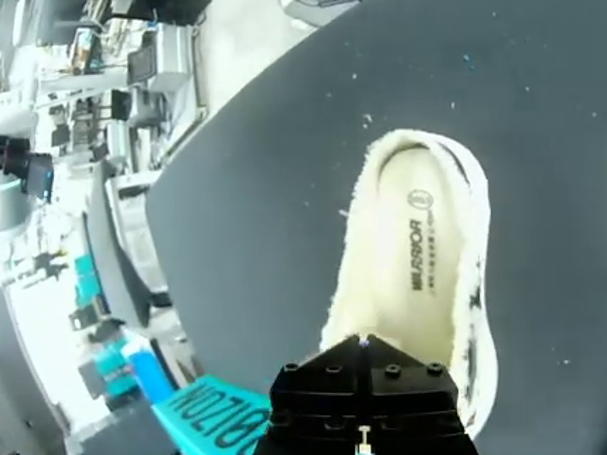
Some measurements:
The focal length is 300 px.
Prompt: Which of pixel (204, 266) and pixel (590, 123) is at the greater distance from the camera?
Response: Pixel (204, 266) lies farther out.

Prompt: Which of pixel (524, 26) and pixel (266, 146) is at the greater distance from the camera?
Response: Pixel (266, 146) lies farther out.

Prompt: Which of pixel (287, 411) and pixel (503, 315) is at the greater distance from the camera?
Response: Pixel (503, 315) lies farther out.

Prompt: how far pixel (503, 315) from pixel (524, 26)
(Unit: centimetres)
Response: About 20.4 cm, straight-line.

